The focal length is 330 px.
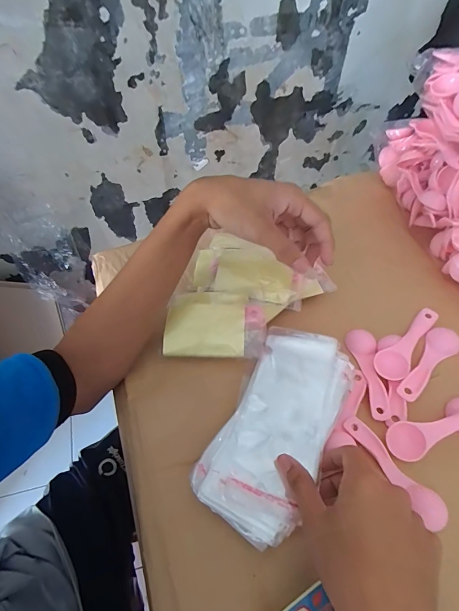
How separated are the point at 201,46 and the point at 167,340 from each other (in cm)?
72.3

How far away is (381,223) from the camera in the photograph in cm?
50.6

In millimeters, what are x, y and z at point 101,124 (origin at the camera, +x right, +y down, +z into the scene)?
(-314, -440, 816)

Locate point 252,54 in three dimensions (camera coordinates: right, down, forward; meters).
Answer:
(0.052, -0.572, 0.793)

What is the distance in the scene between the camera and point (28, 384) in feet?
0.916

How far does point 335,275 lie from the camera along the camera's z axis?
45.0 centimetres

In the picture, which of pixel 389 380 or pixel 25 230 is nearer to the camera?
pixel 389 380

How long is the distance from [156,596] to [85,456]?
40.0 centimetres

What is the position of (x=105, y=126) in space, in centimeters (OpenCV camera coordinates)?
(-30.7, -43.8, 82.2)

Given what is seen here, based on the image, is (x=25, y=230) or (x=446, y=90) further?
(x=25, y=230)

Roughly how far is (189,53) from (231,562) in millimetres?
928

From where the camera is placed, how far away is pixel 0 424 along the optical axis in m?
0.259

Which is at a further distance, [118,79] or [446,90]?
[118,79]

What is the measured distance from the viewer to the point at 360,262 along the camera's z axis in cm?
47.1

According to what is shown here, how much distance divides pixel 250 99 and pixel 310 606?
981 mm

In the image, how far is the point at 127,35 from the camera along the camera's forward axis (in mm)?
706

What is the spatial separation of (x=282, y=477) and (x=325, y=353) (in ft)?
0.441

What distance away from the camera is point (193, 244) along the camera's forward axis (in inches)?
13.44

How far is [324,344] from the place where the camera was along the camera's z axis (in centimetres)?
35.4

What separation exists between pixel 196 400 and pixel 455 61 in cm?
52.5

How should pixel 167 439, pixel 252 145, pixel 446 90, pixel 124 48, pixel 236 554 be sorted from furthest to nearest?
pixel 252 145
pixel 124 48
pixel 446 90
pixel 167 439
pixel 236 554

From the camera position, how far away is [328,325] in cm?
42.6

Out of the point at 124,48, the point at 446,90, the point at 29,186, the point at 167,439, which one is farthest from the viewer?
the point at 29,186
